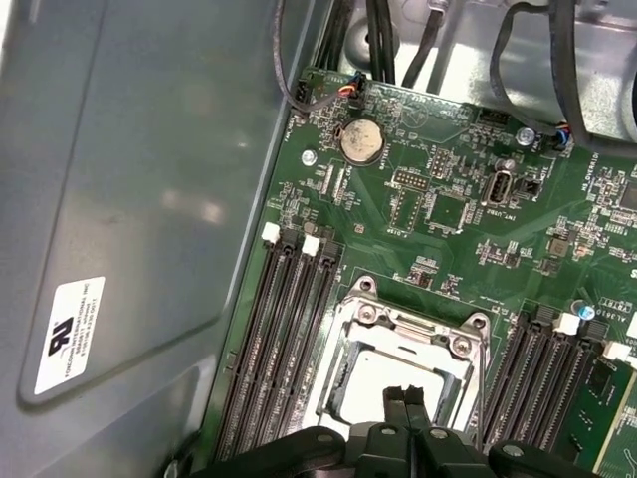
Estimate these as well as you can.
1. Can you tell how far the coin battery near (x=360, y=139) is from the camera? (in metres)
approximately 0.187 m
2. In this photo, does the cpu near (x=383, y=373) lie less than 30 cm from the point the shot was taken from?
yes
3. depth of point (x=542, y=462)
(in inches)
approximately 3.7 in
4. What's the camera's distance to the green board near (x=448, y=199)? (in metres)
approximately 0.186 m
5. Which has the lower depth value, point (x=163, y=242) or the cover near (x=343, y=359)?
point (x=163, y=242)
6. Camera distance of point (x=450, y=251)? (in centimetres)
approximately 18.7 cm
